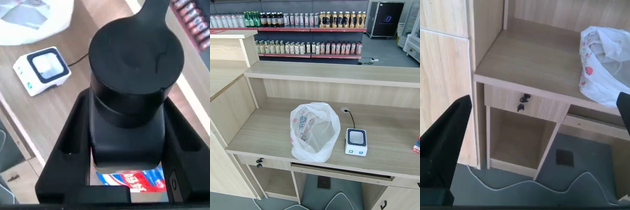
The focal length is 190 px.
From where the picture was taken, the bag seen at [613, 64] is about 66.2 cm away.
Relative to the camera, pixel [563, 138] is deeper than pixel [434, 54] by 63.5 cm.
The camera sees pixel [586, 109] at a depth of 59.4 cm.
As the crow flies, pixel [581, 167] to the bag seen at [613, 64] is 60.4 cm.
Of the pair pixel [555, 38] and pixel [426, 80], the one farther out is pixel [555, 38].
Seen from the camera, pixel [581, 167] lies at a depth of 103.2 cm.
